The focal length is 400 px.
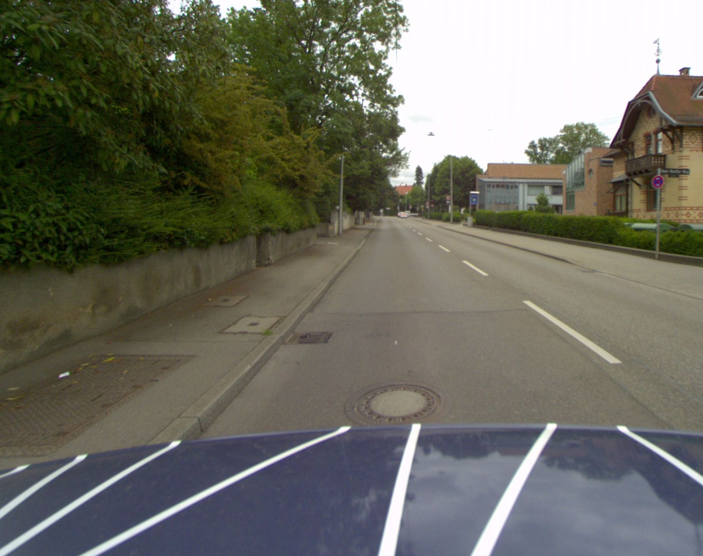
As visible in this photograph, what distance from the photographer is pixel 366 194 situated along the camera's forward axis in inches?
1415

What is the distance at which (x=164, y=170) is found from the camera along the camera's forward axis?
260 inches

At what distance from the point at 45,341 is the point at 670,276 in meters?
11.2

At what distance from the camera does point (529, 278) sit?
26.9 feet

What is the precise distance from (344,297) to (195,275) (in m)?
2.70

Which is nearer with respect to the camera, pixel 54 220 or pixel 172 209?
pixel 54 220

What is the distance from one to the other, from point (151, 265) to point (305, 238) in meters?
9.72

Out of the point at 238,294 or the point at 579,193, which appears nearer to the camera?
the point at 238,294

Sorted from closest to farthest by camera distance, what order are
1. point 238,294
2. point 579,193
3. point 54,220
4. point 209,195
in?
point 54,220 → point 209,195 → point 238,294 → point 579,193

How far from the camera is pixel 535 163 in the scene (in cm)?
5947

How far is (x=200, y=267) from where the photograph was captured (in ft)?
25.4

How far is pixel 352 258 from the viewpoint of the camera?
1409 centimetres

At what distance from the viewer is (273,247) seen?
11.8m

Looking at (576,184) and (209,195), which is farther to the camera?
(576,184)

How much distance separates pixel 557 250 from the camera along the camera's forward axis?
43.8 ft

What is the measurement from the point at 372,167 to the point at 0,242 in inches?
1321

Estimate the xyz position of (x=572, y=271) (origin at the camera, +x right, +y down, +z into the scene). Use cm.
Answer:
(564, -14, 950)

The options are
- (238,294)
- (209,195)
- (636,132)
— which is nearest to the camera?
(209,195)

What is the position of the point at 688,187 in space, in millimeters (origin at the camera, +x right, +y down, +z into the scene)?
(20534, -5353, 20940)

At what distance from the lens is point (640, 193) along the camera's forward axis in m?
25.1

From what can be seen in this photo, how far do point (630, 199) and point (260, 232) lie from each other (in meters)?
27.8

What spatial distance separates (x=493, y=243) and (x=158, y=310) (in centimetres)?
1303

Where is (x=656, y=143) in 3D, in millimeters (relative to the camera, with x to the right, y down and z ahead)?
(20618, -8871, 23213)
